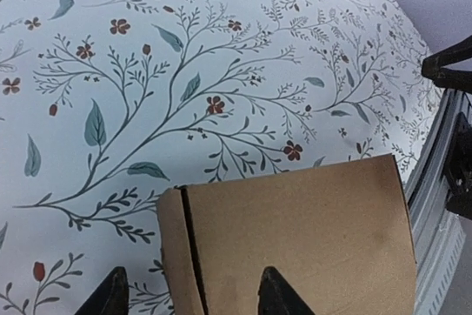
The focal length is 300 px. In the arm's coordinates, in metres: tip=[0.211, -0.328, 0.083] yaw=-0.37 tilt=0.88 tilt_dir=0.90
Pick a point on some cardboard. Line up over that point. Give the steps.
Cardboard: pixel (330, 225)
Where the gripper would land: (148, 266)
Error right in the image ~ 0.095 m
Error up in the image ~ 0.021 m
Image right, in the arm's axes = (cos(yaw), sin(yaw)) = (cos(-0.37), sin(-0.37)) = (0.932, -0.362)
Image up, in the arm's axes = (-sin(yaw), cos(yaw)) = (0.362, 0.932)
Move = error right * image right + error up * image up = 0.095 * (0.932, -0.362) + 0.021 * (0.362, 0.932) = (0.096, -0.015) m
Target = tip + move = (0.211, -0.328) + (0.096, -0.015) = (0.307, -0.343) m
Distance to move = sqrt(0.096**2 + (-0.015)**2) = 0.097 m
Lined up before the move (within 0.02 m)? 0.097 >= 0.02, so no
